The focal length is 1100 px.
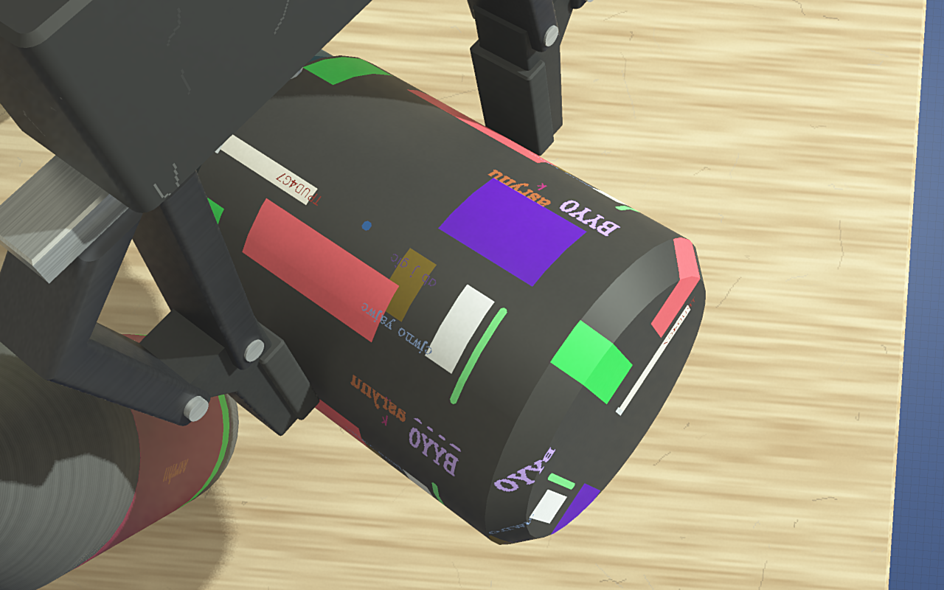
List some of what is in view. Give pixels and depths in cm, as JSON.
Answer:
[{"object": "jar", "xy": [454, 293], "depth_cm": 21.7}]

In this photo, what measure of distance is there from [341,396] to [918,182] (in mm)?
1109

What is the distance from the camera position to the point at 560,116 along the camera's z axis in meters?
0.267

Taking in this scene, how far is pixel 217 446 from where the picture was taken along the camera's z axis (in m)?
0.343

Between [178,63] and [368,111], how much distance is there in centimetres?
10.0

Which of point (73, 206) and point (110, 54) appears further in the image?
point (73, 206)

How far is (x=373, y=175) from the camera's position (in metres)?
0.233

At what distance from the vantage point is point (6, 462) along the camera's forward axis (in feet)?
0.712

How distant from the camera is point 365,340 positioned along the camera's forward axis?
0.741 feet

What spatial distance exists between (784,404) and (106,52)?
289mm

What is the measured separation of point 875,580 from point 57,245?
0.307 m

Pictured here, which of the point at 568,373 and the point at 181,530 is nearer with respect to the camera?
the point at 568,373

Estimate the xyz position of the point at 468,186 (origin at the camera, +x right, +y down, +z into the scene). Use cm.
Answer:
(-0.1, -2.3, 22.9)

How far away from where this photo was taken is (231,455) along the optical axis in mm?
372

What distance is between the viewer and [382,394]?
227mm

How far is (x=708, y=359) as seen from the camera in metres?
0.374

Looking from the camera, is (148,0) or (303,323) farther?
(303,323)

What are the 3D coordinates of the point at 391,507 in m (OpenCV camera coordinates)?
(-0.027, 0.072, 0.372)
